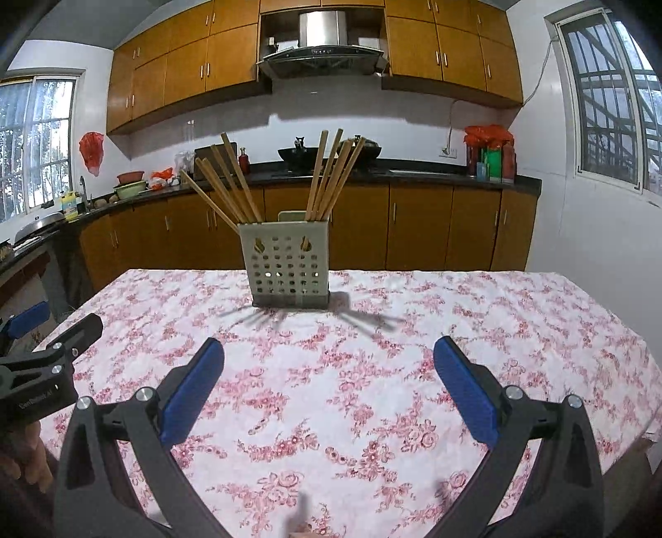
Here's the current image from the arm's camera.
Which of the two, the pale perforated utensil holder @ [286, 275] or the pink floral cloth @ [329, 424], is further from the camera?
pale perforated utensil holder
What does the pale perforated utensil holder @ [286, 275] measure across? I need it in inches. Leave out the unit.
5.1
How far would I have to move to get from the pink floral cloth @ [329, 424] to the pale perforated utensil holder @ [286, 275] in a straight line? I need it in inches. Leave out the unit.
9.2
